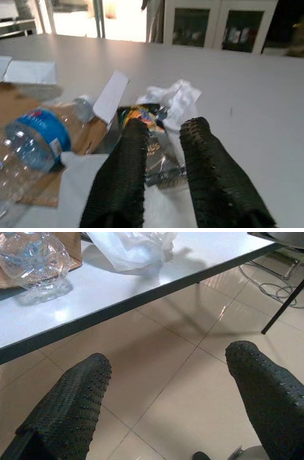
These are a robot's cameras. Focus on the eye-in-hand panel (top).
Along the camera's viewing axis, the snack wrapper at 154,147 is 6.9 in out.
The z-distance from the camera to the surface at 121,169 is 2.5 in.
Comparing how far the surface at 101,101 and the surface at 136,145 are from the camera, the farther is the surface at 101,101.
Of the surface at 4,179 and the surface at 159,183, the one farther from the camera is the surface at 159,183.
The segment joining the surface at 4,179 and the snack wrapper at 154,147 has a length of 4.5 in.
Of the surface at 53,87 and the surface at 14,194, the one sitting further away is the surface at 53,87.
